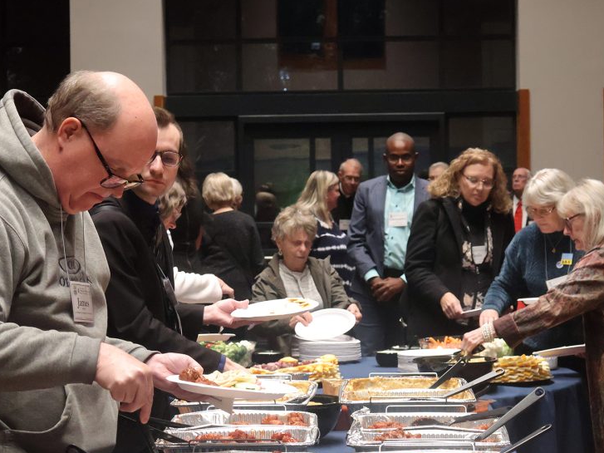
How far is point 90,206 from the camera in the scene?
5.10 feet

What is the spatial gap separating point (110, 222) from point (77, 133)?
66 centimetres

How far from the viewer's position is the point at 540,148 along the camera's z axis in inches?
303

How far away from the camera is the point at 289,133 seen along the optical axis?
26.0ft

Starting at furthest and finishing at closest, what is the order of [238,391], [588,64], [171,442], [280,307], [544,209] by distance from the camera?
[588,64] > [544,209] > [280,307] > [171,442] > [238,391]

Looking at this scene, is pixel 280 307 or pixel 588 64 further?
pixel 588 64

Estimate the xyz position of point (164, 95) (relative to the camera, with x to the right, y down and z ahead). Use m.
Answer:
(-1.24, -1.19, 7.80)

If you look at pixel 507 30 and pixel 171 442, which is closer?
pixel 171 442

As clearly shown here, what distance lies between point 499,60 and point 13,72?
4501 millimetres

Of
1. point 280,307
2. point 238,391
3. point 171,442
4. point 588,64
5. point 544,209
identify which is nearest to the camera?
point 238,391

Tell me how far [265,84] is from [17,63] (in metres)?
2.34

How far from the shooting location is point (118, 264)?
2088mm

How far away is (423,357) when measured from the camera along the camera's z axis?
317cm

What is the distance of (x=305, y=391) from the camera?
2448 millimetres

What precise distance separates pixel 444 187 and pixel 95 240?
3.00m

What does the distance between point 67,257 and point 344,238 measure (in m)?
3.83

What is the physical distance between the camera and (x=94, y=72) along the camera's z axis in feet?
4.94

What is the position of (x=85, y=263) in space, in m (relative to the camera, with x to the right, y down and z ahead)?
(-0.40, 0.07, 1.57)

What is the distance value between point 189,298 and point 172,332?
923 mm

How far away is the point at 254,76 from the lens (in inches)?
312

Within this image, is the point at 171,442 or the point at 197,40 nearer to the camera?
the point at 171,442

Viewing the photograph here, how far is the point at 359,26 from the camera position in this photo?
795cm

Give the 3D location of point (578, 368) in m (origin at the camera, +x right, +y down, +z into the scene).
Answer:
(1.14, 0.59, 3.61)
